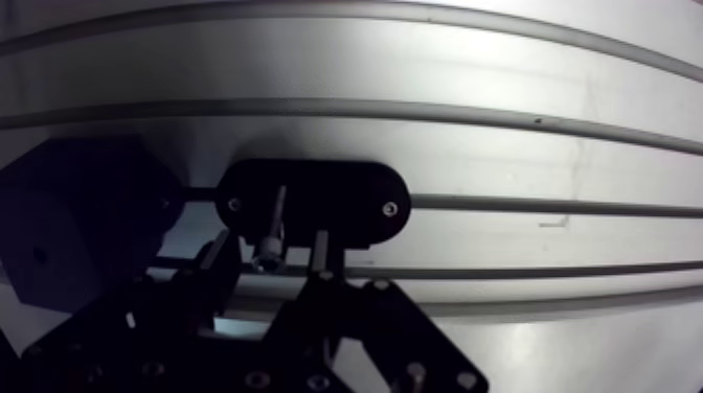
point column 629, row 55 camera distance (cm): 18
point column 657, row 354 vs point column 25, row 249 farther: point column 657, row 354
point column 682, row 192 camera range (cm): 21
point column 258, row 120 camera range (cm): 20
point column 580, row 32 depth (from camera) (cm): 17
point column 580, row 32 ↔ point column 682, row 192 distance (cm): 15
point column 282, row 43 camera depth (cm): 18
